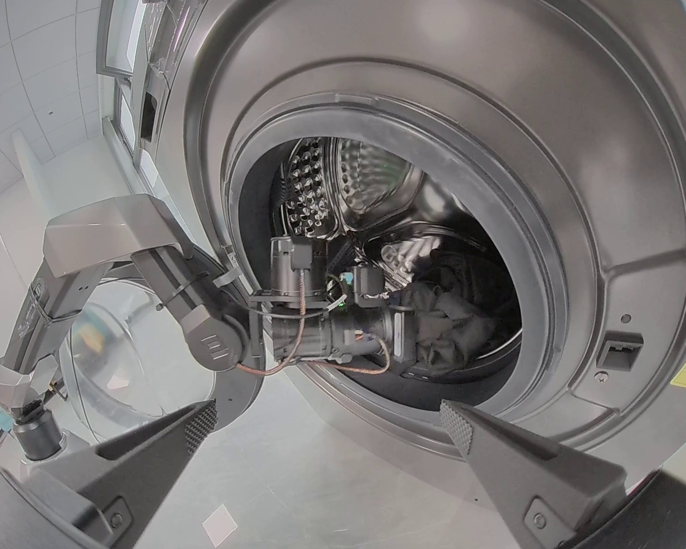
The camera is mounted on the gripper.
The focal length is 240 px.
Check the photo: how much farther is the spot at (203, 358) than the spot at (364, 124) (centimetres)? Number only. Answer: 9.4
